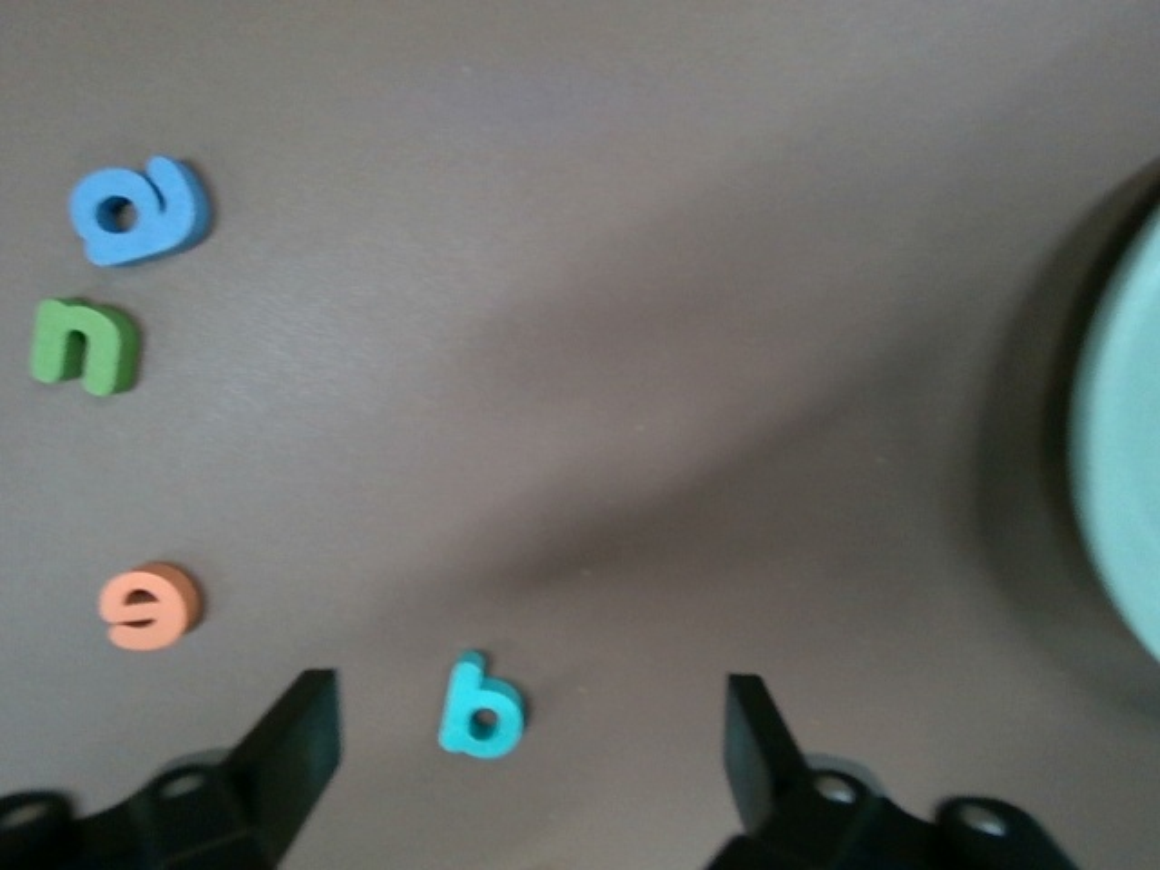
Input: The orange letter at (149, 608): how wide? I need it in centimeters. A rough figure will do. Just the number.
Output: 3
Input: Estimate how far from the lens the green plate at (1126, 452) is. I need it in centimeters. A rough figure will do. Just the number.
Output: 20
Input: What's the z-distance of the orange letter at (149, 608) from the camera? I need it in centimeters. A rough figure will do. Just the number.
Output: 21
